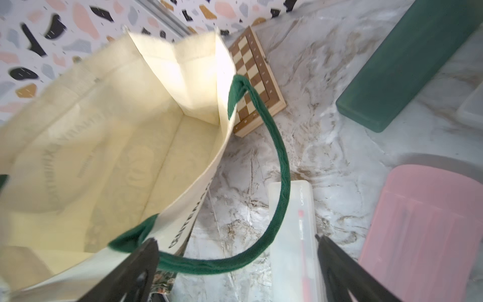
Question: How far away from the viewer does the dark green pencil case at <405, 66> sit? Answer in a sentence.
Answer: Along the camera's viewing axis, the dark green pencil case is 21.2 centimetres out.

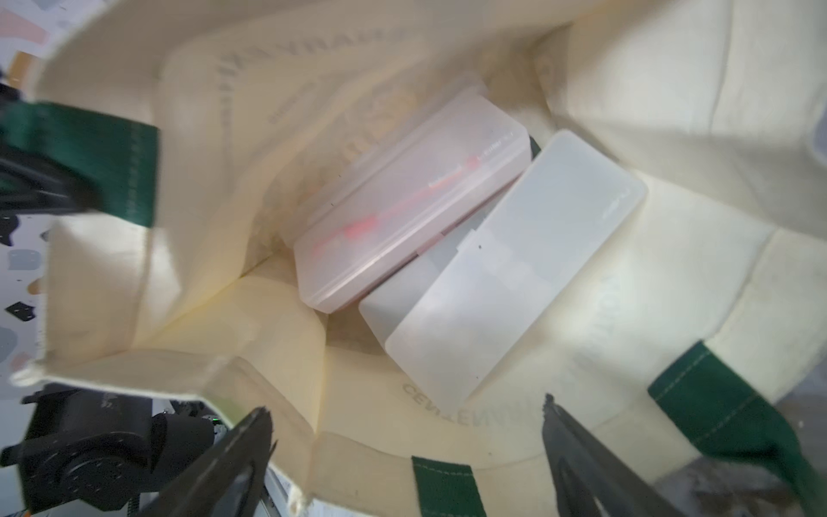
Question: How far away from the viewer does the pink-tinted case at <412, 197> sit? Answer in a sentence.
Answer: Along the camera's viewing axis, the pink-tinted case at <412, 197> is 21.7 centimetres out.

